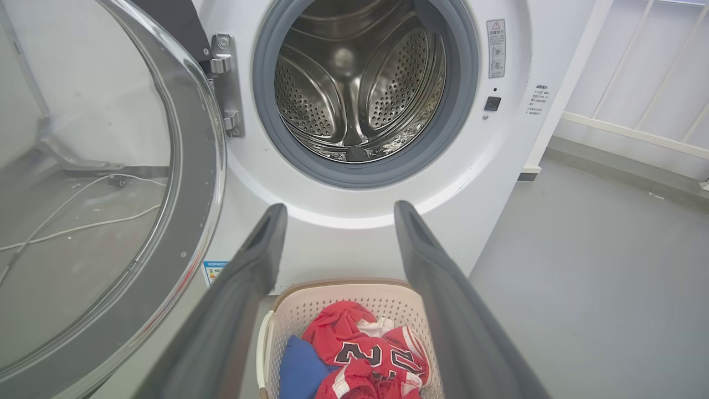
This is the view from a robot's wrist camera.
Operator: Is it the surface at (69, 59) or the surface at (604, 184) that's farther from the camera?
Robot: The surface at (604, 184).
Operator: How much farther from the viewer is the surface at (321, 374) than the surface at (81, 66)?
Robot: ~24.8 cm.
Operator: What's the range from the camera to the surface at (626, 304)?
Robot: ~70.7 cm.
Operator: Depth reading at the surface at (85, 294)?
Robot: ~23.8 cm.
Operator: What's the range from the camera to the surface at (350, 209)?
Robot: ~52.6 cm.
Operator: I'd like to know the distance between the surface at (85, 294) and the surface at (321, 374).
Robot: ~35.1 cm.
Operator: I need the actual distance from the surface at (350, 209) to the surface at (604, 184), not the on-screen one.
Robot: ~149.3 cm.
